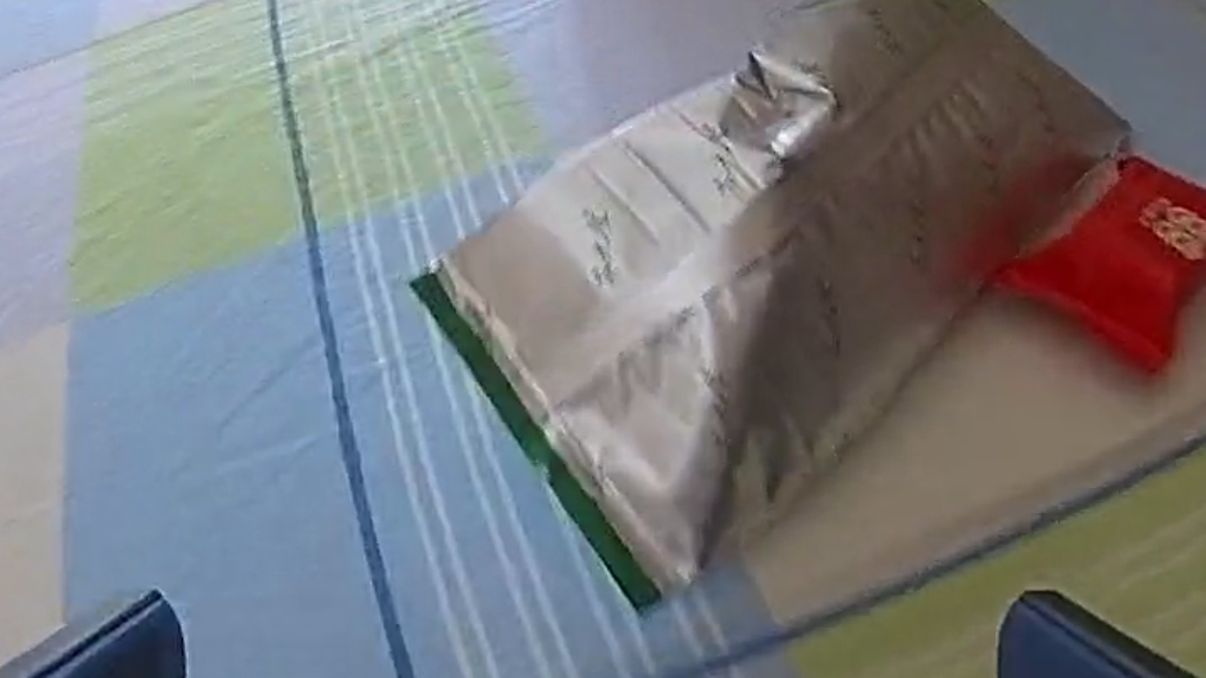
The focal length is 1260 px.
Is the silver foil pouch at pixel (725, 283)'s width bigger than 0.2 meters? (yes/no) no
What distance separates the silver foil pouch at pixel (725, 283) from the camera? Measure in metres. 0.252 meters
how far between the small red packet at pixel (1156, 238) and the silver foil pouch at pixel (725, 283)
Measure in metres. 0.104 meters
